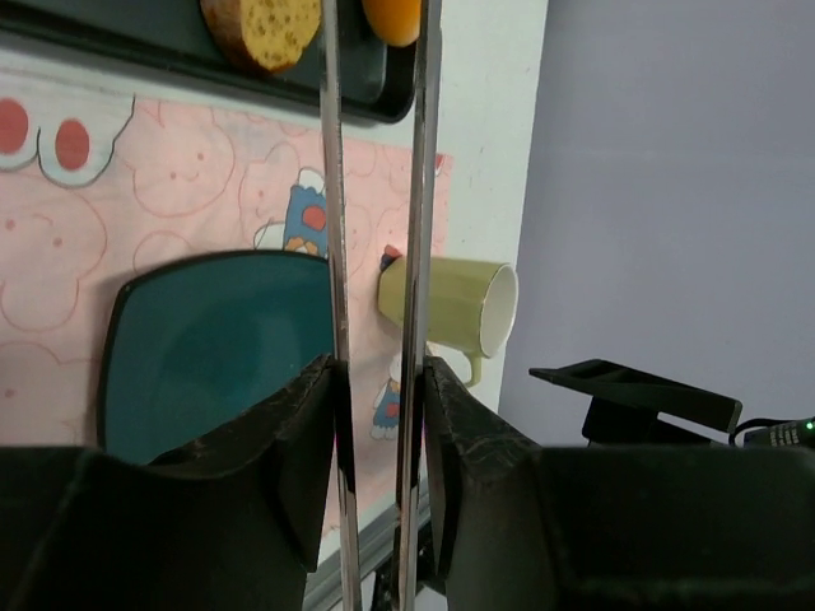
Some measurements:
Query: In this image, is the tray at pixel <153, 38> less than 320 millimetres from the tips of the fingers?
Result: Yep
